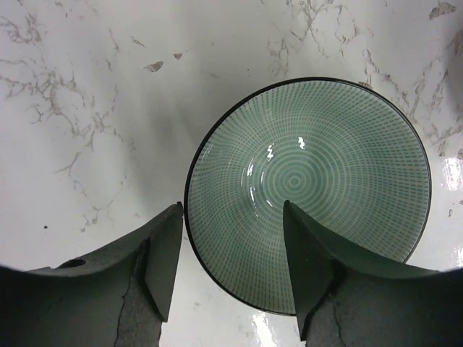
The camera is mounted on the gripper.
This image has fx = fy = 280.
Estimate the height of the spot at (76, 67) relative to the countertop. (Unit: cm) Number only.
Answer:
0.0
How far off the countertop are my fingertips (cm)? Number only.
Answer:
3.5
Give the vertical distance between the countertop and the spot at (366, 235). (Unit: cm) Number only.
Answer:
3.9
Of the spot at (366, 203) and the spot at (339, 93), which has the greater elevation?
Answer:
spot at (339, 93)
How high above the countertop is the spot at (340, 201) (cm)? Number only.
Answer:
2.1
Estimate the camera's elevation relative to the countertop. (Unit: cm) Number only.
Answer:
17.7
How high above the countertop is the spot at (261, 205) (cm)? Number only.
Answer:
1.5
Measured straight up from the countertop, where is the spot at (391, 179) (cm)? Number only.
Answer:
4.3
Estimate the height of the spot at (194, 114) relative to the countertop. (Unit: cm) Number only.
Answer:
0.0
